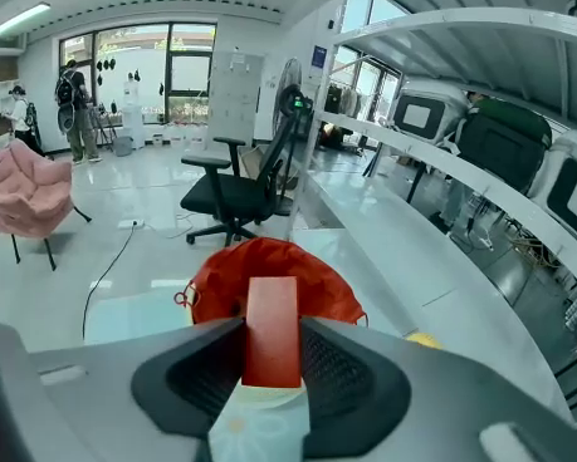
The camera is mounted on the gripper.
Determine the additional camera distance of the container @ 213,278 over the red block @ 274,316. 4.0 inches
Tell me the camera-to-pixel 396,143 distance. 20.7 inches
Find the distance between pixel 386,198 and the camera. 42.8 inches
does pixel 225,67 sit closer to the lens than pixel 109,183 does No
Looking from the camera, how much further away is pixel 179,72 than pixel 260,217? 57.3 inches
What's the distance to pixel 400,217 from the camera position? 36.2 inches
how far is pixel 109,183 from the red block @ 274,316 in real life 108.2 inches
